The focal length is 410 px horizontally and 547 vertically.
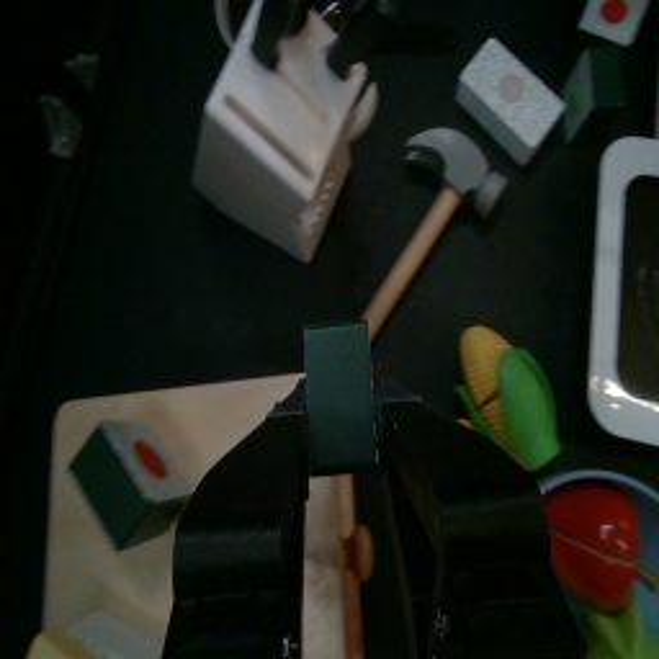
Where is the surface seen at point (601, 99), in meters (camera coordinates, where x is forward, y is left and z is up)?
(0.263, -0.178, 0.116)

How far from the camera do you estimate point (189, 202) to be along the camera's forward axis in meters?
0.320

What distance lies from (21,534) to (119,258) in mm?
170

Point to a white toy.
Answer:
(269,142)

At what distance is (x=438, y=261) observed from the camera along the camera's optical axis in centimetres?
29.2

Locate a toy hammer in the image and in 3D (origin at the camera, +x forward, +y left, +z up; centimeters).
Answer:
[436,220], at (28.1, -7.4, 5.9)

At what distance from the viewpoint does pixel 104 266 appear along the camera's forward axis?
32.0 centimetres

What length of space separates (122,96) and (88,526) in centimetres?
26.8

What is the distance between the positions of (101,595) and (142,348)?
0.453 ft

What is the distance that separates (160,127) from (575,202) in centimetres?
32.5

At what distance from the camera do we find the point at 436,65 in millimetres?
317

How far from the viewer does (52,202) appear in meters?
0.327

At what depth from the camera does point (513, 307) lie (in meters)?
0.282

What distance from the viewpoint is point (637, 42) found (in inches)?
11.70

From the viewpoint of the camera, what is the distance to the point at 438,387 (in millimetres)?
278

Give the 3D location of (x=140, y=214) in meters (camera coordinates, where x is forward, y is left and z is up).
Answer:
(0.323, 0.153, 0.071)

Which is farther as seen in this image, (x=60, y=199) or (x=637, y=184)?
(x=60, y=199)

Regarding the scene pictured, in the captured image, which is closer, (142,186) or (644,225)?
(644,225)
